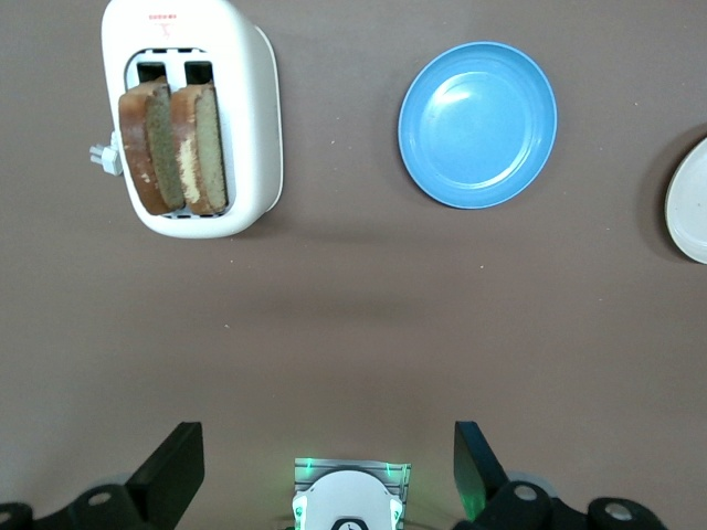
Query: How far away does point (635,469) sit from the point where this was shot? Tell me briefly.
Result: Point (635,469) sits 74.0 centimetres from the camera.
Query: How far are point (632,139) and point (414,504) from each other? Tell me briefly.
Result: The real-world distance between point (632,139) and point (414,504) is approximately 67.0 centimetres.
Query: What's the depth to point (414,504)? Tell me briefly.
Result: Measured from the camera, point (414,504) is 75.0 centimetres away.
Query: Looking at this photo, is point (623,427) or point (361,214) farther from where the picture was taken? Tell me briefly.
Result: Of the pair point (623,427) and point (361,214), the one farther out is point (623,427).
Query: Which has the larger distance to the camera, point (141,404) or point (632,139)? Tell me briefly.
Result: Of point (141,404) and point (632,139), the more distant from the viewpoint is point (141,404).
